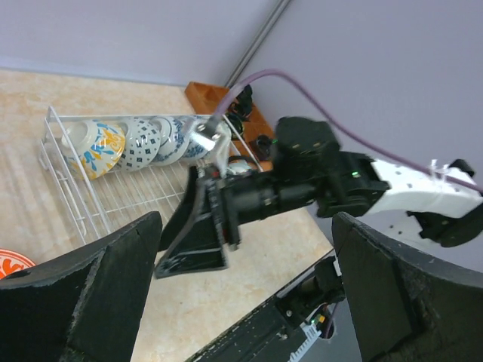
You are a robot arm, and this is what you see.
For the fingers to line up with the orange-petalled bowl at (13,262), the hand should shift 31.8 cm left.
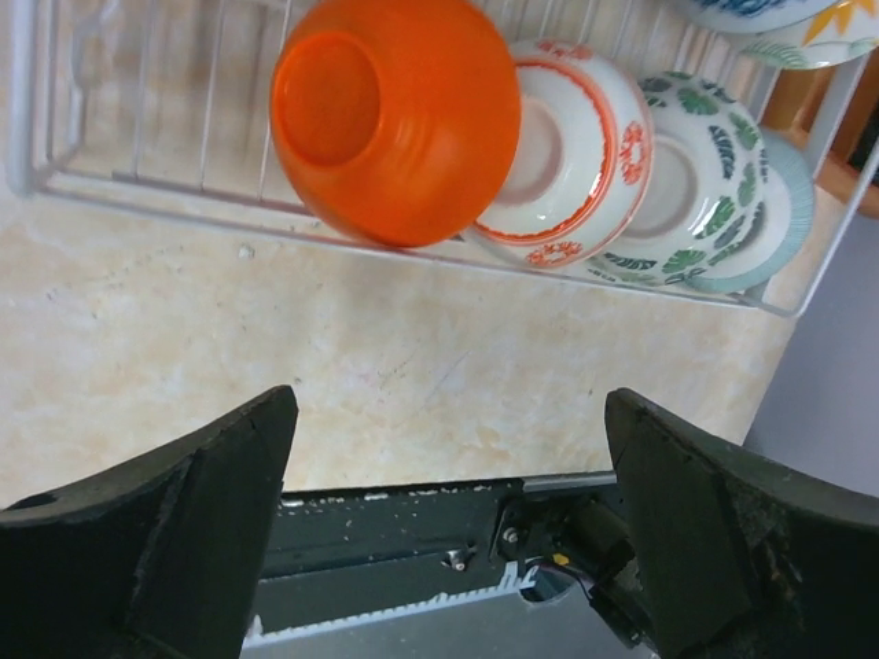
For the fingers to line up with the dish rack at (107,72), the hand should shift 16.0 cm left.
